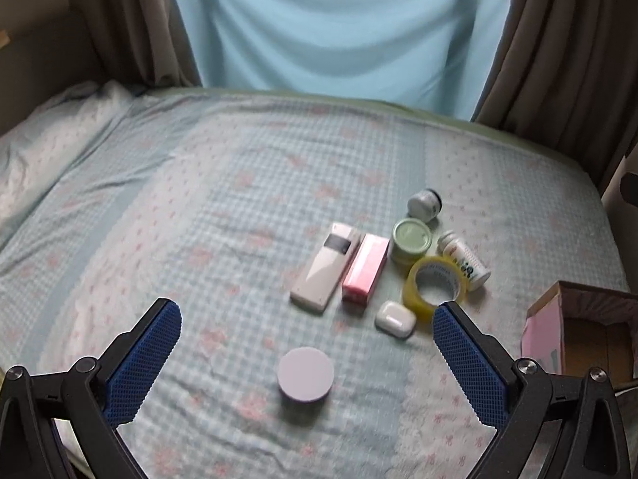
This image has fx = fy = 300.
1. If this image were shown on a transparent display and viewed from its front, is the yellow tape roll to the left or right of the round lilac lid?
A. right B. left
A
2. To put the yellow tape roll at the image centre by sliding the object itself, should it move left or right?
A. right B. left
B
3. If the green-lidded jar at column 413, row 241 tows the round lilac lid behind it, which way is the pair heading in the image, right or left?
A. right B. left
A
4. If paint floods the photo upward from the bottom, does the round lilac lid stay clear of it longer than the white remote?
A. no B. yes
A
5. Rotate this image 180 degrees: would the yellow tape roll then appear higher than the small dark-capped jar at column 425, row 203?
A. yes B. no
A
6. Which way would you flick the small dark-capped jar at column 425, row 203, right or left from the camera's view, to widen its gap to the white remote?
A. left B. right
B
